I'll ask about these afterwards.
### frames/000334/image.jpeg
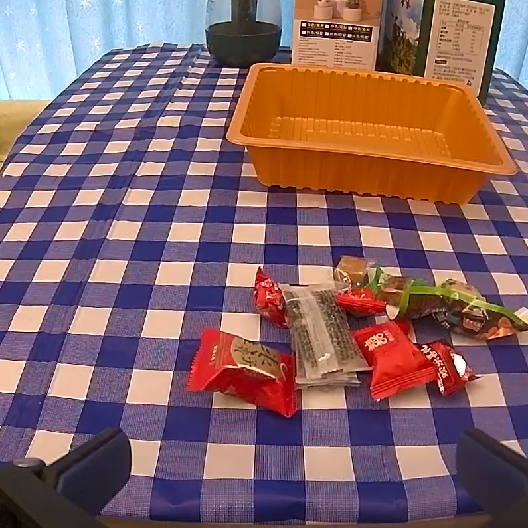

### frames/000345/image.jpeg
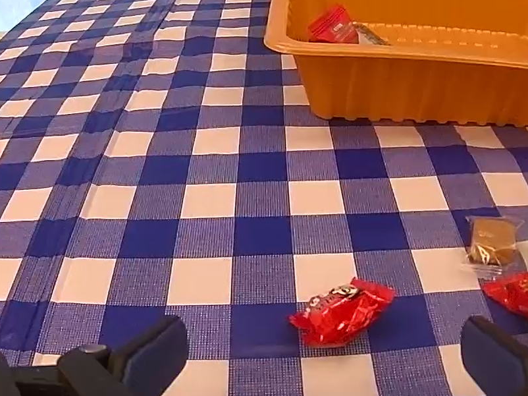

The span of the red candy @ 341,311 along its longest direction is 1.5 inches.
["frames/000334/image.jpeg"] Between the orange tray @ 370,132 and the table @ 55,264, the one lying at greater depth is the orange tray.
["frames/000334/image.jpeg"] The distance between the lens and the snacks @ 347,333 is 13.1 inches.
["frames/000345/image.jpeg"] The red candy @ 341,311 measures 0.8 inches across.
